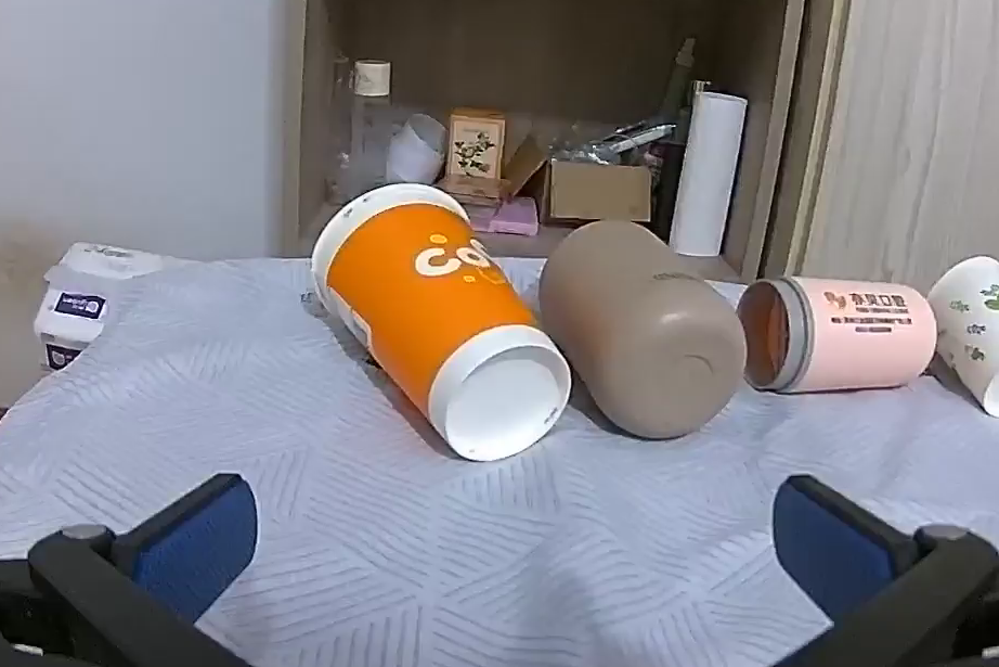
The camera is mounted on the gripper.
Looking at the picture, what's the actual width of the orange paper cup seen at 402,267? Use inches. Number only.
2.6
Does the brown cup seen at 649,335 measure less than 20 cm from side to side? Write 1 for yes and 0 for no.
1
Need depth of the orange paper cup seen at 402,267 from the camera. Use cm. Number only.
35.9
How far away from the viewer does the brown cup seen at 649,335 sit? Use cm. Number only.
33.5
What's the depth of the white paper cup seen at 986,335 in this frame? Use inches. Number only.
16.2
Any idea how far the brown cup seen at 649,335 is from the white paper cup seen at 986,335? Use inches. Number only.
9.1
